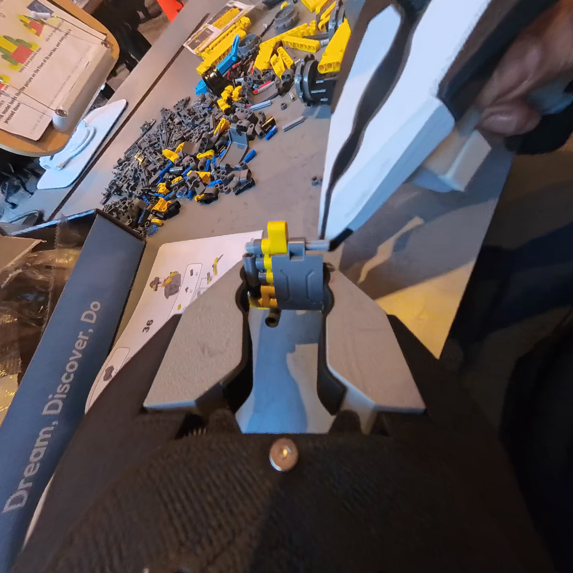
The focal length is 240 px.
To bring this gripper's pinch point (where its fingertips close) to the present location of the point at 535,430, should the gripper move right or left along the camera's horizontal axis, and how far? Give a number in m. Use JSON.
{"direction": "right", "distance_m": 0.161}

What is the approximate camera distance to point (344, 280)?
113 millimetres

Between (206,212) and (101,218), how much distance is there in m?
0.098

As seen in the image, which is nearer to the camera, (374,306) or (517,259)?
(374,306)

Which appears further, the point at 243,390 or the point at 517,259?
the point at 517,259

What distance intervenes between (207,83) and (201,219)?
0.225 metres

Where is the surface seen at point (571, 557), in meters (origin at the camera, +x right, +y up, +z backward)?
(0.143, -0.137, -0.121)

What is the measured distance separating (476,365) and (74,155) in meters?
0.728

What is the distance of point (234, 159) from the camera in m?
0.268

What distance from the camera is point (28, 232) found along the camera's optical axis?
0.856 feet

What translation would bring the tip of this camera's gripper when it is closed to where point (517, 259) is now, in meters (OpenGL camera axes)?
(0.215, 0.010, -0.071)

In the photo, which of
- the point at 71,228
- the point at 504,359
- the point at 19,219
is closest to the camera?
the point at 504,359

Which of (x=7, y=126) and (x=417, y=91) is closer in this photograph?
(x=417, y=91)

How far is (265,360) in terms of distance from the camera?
0.168m

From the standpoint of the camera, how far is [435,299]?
5.56 inches

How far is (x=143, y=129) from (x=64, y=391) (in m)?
0.403

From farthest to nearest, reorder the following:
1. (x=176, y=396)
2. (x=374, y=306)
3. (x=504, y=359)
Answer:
(x=504, y=359)
(x=374, y=306)
(x=176, y=396)

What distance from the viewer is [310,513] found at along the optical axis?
4.2cm

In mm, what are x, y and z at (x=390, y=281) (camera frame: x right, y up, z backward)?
(67, 3, -155)

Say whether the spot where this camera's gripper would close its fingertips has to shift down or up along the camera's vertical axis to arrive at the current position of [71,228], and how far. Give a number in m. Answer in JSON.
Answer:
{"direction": "up", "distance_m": 0.045}

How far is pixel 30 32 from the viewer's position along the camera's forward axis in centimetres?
37.2

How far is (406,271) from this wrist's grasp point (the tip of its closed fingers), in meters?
0.077

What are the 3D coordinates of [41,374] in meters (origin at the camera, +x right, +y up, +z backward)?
(-0.185, -0.066, -0.181)

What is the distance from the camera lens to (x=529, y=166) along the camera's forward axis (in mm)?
242

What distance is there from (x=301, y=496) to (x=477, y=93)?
0.121 m

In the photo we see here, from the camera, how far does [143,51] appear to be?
175.4 centimetres
